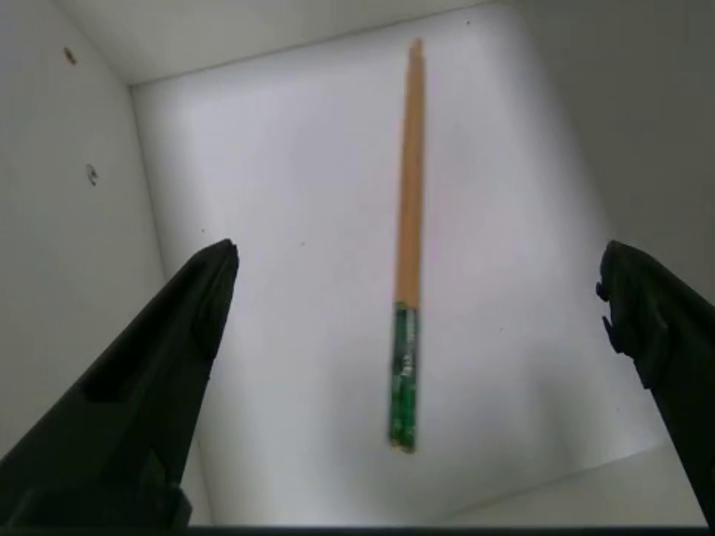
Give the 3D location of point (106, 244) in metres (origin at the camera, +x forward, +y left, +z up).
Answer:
(0.226, 0.114, 0.010)

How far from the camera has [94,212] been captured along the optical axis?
224 millimetres

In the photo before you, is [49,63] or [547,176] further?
[547,176]

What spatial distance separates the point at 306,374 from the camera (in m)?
0.263

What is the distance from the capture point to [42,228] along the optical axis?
18.1cm

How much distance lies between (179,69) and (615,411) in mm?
320

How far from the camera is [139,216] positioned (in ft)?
0.891

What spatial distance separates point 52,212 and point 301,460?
162mm

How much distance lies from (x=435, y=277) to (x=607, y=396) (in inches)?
4.35

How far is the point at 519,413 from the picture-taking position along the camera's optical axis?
0.815 ft

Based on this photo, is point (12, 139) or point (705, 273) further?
point (705, 273)

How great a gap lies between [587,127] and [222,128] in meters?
0.221

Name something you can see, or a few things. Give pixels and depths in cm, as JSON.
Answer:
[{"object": "chopsticks", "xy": [404, 335], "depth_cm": 26.0}]

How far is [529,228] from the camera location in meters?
0.271

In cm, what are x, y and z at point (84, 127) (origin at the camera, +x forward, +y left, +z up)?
(23.6, 13.0, 6.7)

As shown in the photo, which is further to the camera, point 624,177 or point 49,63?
point 624,177

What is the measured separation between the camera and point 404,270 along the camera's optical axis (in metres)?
0.270

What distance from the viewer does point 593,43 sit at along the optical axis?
0.292 meters
